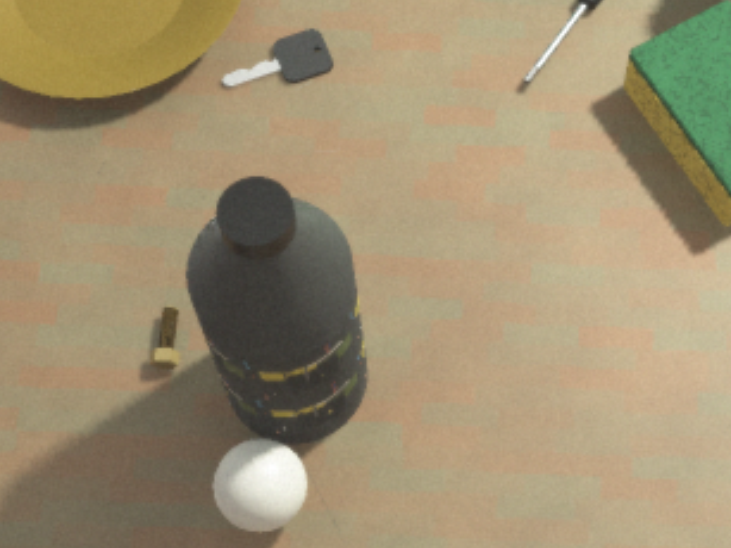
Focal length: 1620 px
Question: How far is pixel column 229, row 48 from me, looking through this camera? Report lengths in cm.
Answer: Approximately 88.3 centimeters

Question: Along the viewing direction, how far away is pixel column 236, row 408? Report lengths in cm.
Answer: Approximately 77.8 centimeters

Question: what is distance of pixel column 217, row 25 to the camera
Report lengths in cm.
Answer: Approximately 86.7 centimeters

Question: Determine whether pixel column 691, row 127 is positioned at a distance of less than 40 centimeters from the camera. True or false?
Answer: False

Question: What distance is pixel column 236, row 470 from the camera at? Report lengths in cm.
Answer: Approximately 74.6 centimeters

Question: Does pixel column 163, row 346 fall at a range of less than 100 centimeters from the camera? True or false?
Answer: True

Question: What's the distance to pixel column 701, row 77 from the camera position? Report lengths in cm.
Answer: Approximately 82.1 centimeters

